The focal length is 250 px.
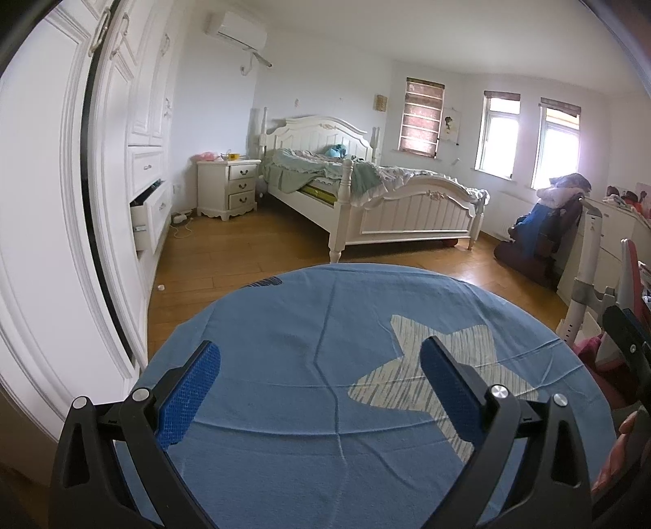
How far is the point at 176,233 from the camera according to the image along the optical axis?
198.2 cm

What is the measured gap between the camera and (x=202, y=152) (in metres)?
2.268

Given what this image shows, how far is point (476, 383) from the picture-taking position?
0.067 meters

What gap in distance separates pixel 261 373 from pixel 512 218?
12.377 ft

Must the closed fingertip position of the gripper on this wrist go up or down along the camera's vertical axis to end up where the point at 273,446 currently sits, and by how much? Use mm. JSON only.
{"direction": "down", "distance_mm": 96}

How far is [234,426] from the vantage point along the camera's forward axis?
0.160 meters

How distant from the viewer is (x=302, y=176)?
2053 millimetres

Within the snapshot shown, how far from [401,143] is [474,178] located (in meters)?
1.375

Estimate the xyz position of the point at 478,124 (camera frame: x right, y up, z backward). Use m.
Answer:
(2.489, 2.302, -2.850)

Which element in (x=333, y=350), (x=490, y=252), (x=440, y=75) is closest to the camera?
(x=333, y=350)

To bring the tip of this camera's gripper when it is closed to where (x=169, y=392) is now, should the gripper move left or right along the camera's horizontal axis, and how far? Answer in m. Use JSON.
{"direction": "left", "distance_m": 0.050}

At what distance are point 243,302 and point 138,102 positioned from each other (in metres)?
1.040

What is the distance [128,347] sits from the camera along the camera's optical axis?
22.52 inches

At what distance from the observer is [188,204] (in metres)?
2.310

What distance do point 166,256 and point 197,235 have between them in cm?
45.2

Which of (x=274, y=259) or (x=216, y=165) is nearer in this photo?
(x=274, y=259)

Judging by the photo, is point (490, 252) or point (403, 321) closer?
point (403, 321)

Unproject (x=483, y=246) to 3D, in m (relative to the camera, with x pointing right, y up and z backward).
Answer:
(2.099, 0.311, -2.730)

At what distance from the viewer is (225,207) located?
2321 millimetres

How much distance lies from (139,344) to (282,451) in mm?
742

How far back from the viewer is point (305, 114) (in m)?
3.032

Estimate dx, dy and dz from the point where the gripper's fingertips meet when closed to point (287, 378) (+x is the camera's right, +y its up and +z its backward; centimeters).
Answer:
(-3.0, -6.3, -8.2)

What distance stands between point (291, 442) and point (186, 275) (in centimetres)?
148.1

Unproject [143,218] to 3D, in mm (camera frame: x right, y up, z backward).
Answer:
(-722, 212, -816)

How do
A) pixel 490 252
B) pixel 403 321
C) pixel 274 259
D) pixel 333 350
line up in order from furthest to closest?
1. pixel 490 252
2. pixel 274 259
3. pixel 403 321
4. pixel 333 350

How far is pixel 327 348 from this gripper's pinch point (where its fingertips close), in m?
0.128

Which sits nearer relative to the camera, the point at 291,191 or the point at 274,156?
the point at 291,191
